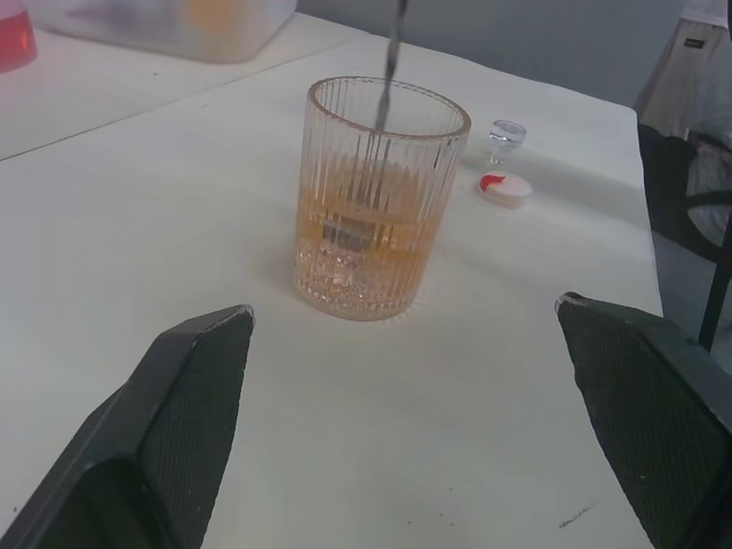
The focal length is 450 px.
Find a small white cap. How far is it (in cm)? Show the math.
Position in the image: (507, 189)
Opposite edges: (480, 181), (529, 197)
Span in the image = √((529 − 480)² + (197 − 181)²) = 52 px
Physical span ≈ 3.9 cm
Depth = focal length × physical span / span in the image = 450 × 3.9 / 52 = 33.8 cm
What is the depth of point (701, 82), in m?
1.09
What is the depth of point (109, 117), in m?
0.35
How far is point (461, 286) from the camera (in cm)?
25.1
